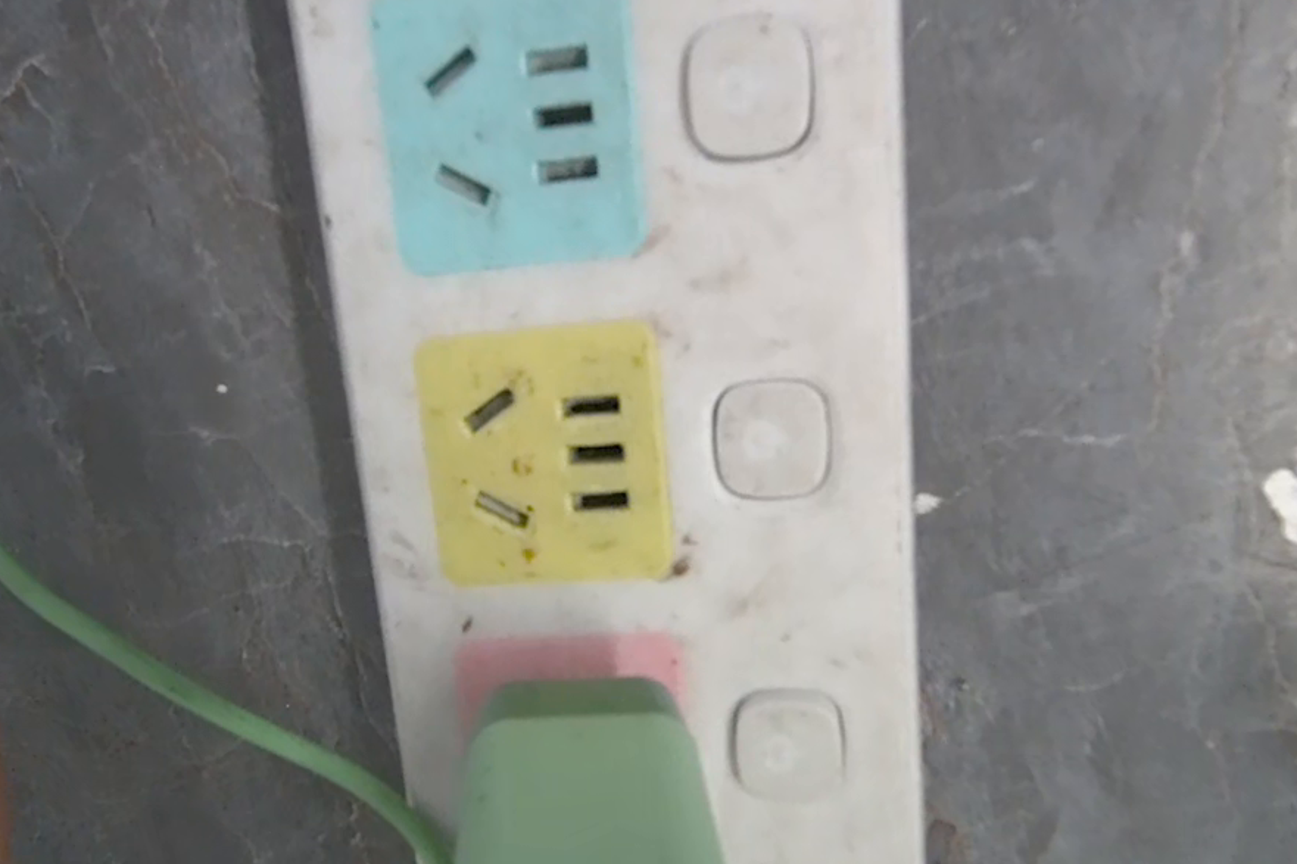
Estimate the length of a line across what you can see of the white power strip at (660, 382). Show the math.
Physical span ≈ 7.6 cm
Edge pixels: (349, 392), (907, 375)
Span in the image = √((907 − 349)² + (392 − 375)²) = 558 px
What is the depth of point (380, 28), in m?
0.127
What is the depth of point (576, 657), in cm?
14.3
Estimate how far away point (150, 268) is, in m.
0.172
